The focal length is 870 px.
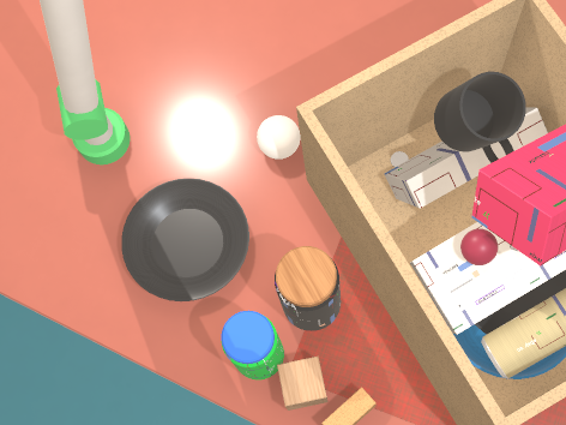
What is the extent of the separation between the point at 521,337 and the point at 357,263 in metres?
0.256

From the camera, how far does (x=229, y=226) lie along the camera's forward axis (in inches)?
44.39

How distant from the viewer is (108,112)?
1165mm

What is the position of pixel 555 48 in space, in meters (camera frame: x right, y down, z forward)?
(0.304, -0.182, 0.967)

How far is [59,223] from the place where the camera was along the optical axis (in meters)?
1.157

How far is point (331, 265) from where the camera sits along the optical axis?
3.158 ft

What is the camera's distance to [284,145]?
3.668ft

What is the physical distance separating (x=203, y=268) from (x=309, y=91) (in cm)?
28.3

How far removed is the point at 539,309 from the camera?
0.927 meters

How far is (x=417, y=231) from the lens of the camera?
3.650 feet

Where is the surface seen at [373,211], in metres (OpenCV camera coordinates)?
(0.094, -0.001, 0.898)

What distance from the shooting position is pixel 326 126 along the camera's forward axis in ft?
3.273

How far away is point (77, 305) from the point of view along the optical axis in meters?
1.119

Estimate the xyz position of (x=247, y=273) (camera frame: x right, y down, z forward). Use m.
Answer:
(-0.045, 0.078, 1.115)

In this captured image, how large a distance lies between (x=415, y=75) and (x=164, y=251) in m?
0.390
